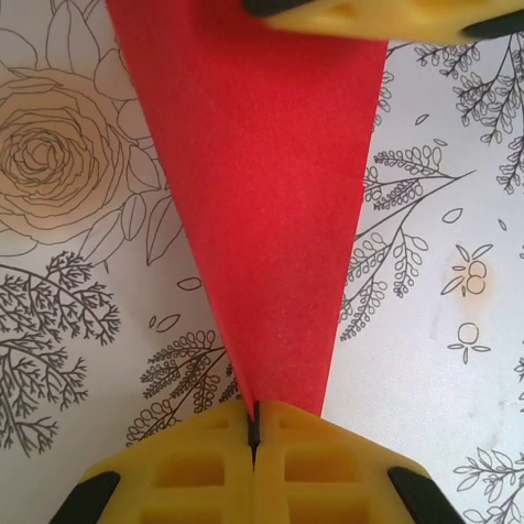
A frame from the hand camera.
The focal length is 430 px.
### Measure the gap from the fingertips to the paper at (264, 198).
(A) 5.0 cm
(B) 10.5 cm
A

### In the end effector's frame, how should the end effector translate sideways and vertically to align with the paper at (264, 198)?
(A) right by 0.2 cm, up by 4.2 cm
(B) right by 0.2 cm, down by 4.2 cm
A

